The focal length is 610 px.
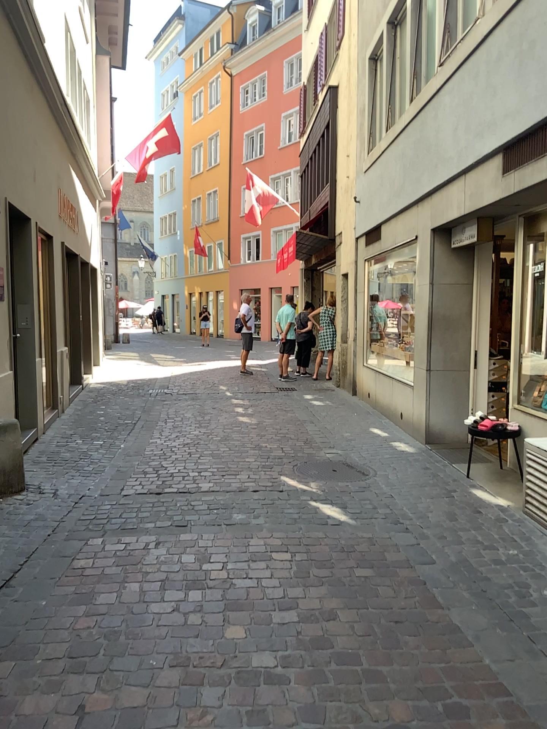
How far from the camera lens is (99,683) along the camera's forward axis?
2.24m

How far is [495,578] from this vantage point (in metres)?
3.19

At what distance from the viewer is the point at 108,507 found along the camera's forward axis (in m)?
4.25

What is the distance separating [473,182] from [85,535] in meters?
3.88

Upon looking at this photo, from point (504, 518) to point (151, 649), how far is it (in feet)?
8.74

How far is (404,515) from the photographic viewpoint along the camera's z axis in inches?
165

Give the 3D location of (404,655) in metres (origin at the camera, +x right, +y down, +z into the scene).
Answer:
(0.52, 1.18, 2.45)

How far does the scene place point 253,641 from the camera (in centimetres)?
253

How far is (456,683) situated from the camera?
2279 mm

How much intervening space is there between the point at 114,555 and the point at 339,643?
146 cm

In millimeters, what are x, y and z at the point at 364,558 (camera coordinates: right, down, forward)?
(509, 1109, 3439)

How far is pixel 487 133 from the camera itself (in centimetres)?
440

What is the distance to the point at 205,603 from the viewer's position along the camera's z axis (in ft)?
9.34

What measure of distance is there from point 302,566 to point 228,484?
1625 millimetres

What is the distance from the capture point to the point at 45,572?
321cm

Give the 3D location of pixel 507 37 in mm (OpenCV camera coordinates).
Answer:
(1573, -2203, 4113)
